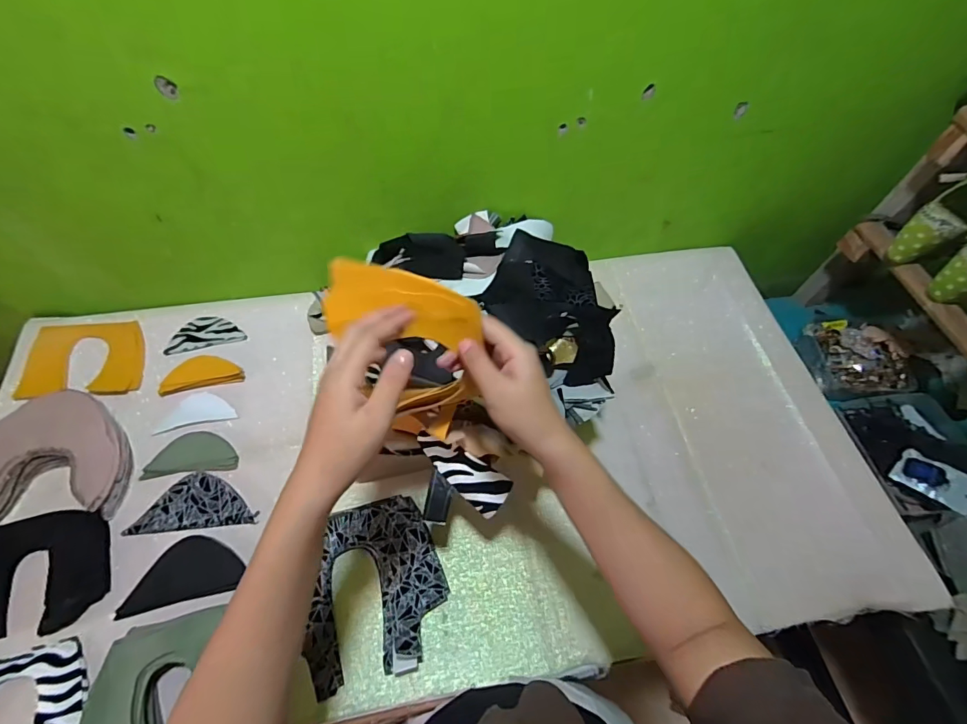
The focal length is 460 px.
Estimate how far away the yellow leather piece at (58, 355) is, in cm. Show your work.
Edge pixels: (24, 364), (145, 358)
Physical size ≈ 17.8 cm
Size in pixels = √((145 - 24)² + (364 - 358)²) = 121 px
Distance = focal length · physical size / size in pixels = 460 · 17.8 / 121 = 67.7 cm
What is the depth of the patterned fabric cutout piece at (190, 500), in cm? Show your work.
Edge pixels: (121, 532), (256, 520)
Physical size ≈ 17.4 cm
Size in pixels = √((256 - 121)² + (532 - 520)²) = 136 px
Distance = focal length · physical size / size in pixels = 460 · 17.4 / 136 = 58.9 cm
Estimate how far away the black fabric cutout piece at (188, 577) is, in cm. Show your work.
Edge pixels: (117, 608), (242, 576)
Physical size ≈ 15.4 cm
Size in pixels = √((242 - 117)² + (608 - 576)²) = 129 px
Distance = focal length · physical size / size in pixels = 460 · 15.4 / 129 = 54.9 cm
